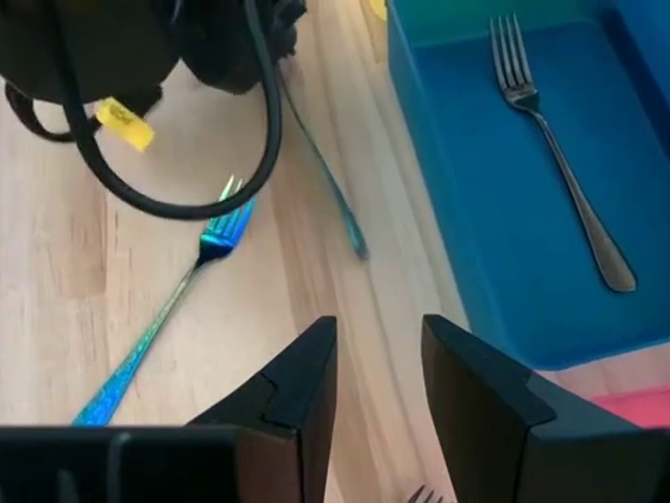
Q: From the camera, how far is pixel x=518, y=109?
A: 31.8 centimetres.
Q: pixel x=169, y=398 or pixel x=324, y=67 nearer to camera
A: Pixel x=169, y=398.
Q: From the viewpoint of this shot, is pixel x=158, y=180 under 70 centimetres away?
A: Yes.
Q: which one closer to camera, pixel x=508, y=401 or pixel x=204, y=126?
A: Pixel x=508, y=401.
